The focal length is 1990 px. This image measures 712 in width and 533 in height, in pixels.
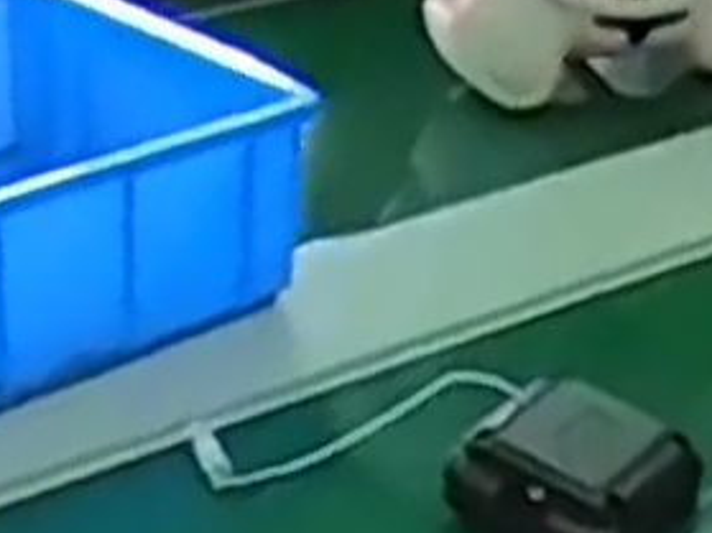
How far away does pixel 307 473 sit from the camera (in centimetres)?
70.9

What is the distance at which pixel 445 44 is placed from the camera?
3.218ft

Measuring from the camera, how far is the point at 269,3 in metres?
1.045

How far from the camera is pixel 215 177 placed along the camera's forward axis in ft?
2.370

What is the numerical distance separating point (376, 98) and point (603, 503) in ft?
1.430

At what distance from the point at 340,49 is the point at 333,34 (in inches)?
0.43

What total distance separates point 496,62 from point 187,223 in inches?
11.30

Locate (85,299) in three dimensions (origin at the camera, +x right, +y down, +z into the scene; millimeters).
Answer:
(-97, 12, 712)

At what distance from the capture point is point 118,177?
69.0 centimetres

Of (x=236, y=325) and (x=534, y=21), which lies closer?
(x=236, y=325)

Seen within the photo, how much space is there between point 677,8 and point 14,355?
39.4cm

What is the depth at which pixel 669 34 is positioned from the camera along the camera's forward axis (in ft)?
3.158

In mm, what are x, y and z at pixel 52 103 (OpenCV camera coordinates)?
(-136, -73, 882)

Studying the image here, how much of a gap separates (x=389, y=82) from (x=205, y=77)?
0.262 meters

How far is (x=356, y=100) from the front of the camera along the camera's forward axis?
3.446ft

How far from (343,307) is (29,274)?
15.4 centimetres

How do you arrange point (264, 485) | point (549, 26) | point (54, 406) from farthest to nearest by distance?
1. point (549, 26)
2. point (54, 406)
3. point (264, 485)

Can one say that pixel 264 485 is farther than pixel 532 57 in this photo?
No

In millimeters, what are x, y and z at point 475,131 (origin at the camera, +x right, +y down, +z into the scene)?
(60, -68, 1003)

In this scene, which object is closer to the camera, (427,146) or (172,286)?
(172,286)

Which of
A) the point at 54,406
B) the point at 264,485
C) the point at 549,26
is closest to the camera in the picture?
the point at 264,485

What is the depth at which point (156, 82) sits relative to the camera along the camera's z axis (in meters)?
0.793

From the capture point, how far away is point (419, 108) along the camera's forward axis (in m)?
1.021
